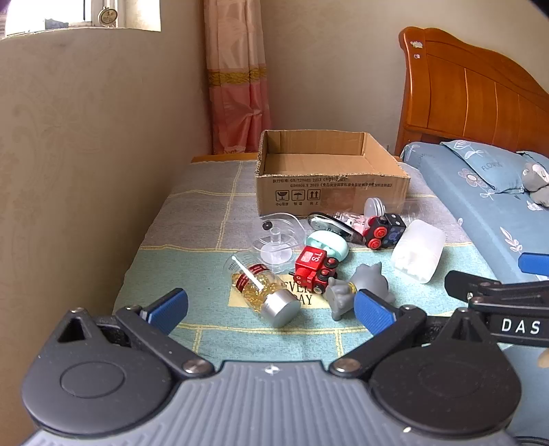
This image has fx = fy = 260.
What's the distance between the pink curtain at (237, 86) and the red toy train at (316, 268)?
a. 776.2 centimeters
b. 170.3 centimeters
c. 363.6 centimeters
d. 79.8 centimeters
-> d.
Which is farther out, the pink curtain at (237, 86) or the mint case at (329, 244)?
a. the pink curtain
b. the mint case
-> a.
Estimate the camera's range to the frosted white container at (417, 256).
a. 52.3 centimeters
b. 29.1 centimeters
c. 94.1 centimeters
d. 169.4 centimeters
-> b.
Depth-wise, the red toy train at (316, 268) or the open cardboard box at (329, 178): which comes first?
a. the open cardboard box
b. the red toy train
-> b.
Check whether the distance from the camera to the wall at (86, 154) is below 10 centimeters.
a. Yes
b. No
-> b.
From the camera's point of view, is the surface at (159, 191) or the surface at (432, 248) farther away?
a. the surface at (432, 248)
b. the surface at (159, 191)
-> b.
